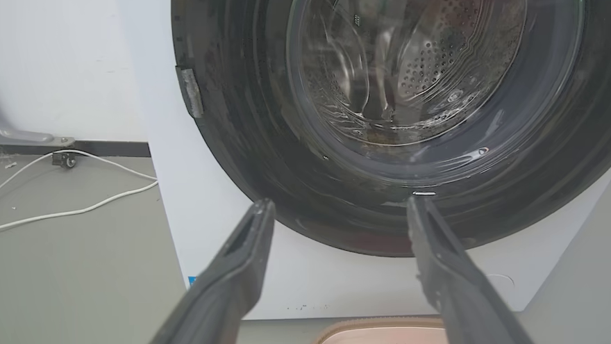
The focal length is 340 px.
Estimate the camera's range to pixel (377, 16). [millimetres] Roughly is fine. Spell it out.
three hundred seventy-two millimetres
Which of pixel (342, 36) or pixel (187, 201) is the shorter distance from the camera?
pixel (342, 36)
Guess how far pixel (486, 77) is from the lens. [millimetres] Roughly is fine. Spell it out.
four hundred eight millimetres
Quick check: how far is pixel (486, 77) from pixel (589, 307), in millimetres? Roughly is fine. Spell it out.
six hundred one millimetres
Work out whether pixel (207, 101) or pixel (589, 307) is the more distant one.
pixel (589, 307)
